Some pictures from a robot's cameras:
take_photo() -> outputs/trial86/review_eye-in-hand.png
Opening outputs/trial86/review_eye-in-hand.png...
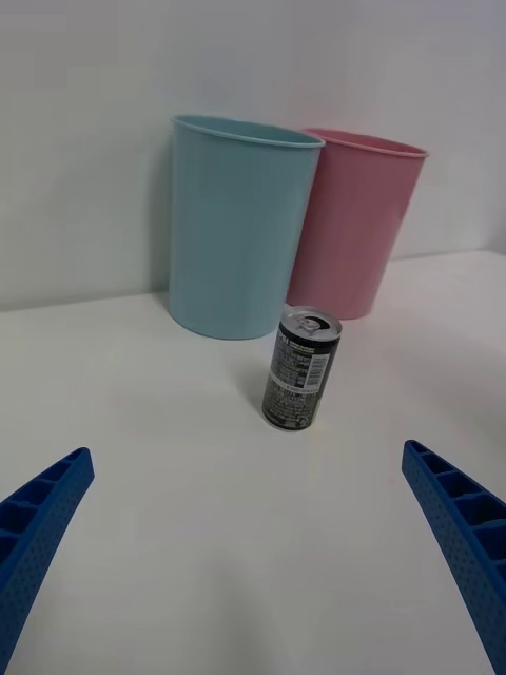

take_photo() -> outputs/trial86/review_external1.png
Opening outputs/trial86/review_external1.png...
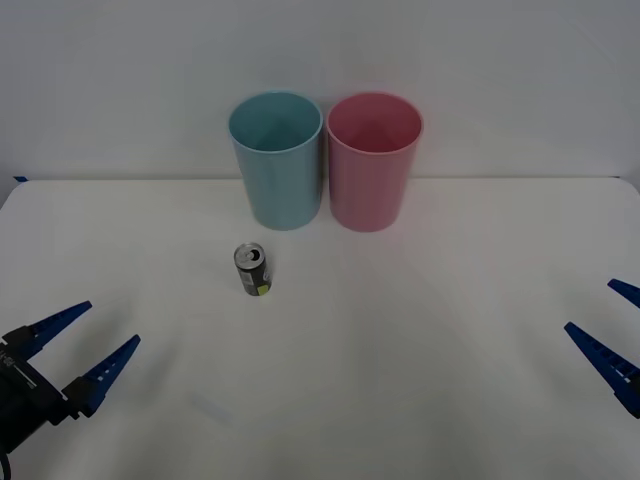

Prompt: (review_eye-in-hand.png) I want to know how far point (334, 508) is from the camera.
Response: 30.9 centimeters

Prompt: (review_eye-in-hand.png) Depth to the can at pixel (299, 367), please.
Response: 34.2 centimeters

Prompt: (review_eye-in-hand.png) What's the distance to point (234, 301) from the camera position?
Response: 46.9 centimeters

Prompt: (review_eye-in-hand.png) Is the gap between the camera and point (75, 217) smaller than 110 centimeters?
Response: yes

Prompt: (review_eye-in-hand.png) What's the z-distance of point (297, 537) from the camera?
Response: 28.4 centimeters

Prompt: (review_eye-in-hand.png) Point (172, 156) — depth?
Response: 43.3 centimeters

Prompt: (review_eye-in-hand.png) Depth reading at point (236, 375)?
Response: 44.2 centimeters

